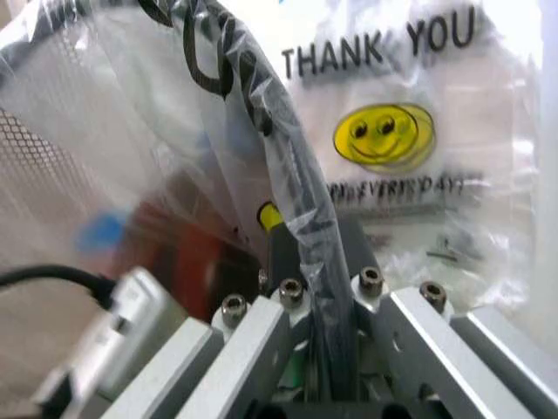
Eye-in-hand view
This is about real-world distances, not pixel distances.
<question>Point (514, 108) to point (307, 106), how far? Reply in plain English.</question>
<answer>The distance is about 23.1 centimeters.</answer>
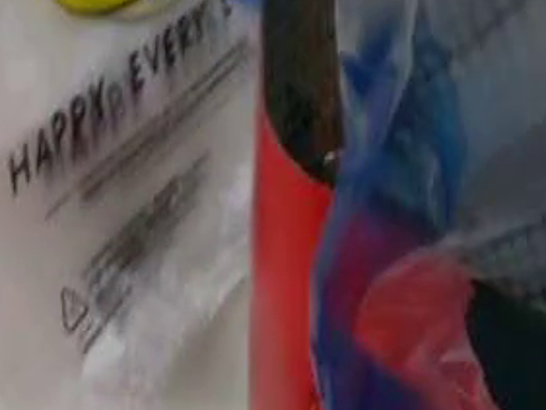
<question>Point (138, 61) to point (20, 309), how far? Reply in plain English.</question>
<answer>The distance is about 12.3 centimeters.</answer>
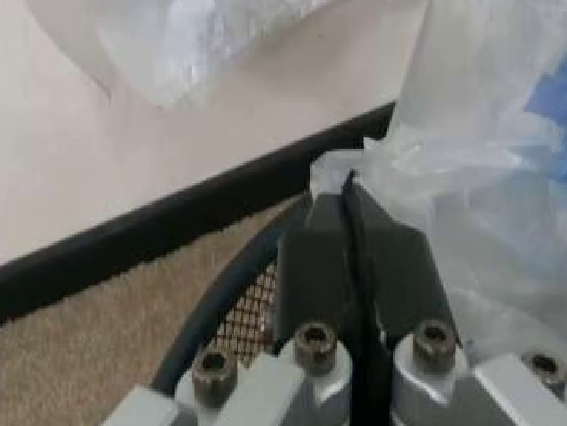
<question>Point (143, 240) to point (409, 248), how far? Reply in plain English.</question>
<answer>The distance is about 38.0 centimeters.</answer>
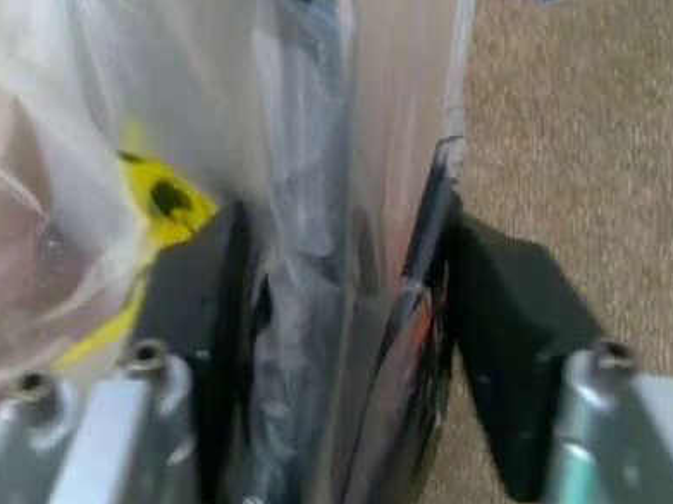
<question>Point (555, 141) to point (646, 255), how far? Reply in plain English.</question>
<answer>The distance is about 6.3 centimeters.</answer>
